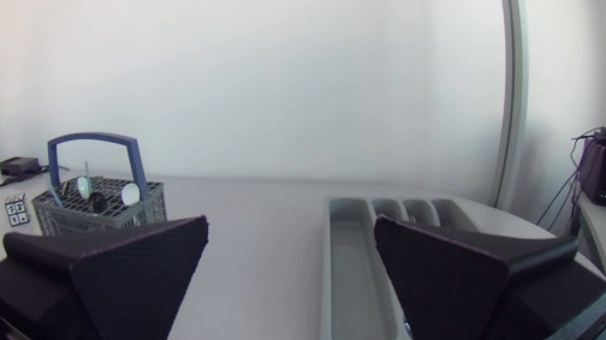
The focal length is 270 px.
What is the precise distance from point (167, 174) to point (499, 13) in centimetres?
129.1

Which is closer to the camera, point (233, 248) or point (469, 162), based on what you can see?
point (233, 248)

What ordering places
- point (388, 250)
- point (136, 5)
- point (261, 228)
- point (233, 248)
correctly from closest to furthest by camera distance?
1. point (388, 250)
2. point (233, 248)
3. point (261, 228)
4. point (136, 5)

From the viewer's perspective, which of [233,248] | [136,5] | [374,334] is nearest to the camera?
[374,334]

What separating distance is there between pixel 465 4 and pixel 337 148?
66.7cm

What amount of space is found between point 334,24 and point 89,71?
0.865 metres

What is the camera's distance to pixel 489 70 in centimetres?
72.7

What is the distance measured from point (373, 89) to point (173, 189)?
0.639m

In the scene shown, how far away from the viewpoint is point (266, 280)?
14.91 inches

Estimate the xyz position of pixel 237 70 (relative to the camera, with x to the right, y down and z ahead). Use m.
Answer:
(-0.188, -0.286, 0.735)

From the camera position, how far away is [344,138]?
31.29 inches

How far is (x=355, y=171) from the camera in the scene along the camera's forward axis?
823 millimetres

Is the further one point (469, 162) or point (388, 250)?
point (469, 162)

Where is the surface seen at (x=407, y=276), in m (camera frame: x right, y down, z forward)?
(0.033, 0.034, 0.078)

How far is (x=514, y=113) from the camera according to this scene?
21.19 inches

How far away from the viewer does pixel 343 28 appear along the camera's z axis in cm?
70.2

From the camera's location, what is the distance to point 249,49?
0.718m

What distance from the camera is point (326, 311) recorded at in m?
0.273

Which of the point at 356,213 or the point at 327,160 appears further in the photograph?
the point at 327,160

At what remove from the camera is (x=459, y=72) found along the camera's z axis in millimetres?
734

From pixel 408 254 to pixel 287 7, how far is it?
781mm

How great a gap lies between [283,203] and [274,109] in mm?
280

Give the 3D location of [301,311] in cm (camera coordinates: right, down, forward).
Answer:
(-0.1, 18.3, 31.8)
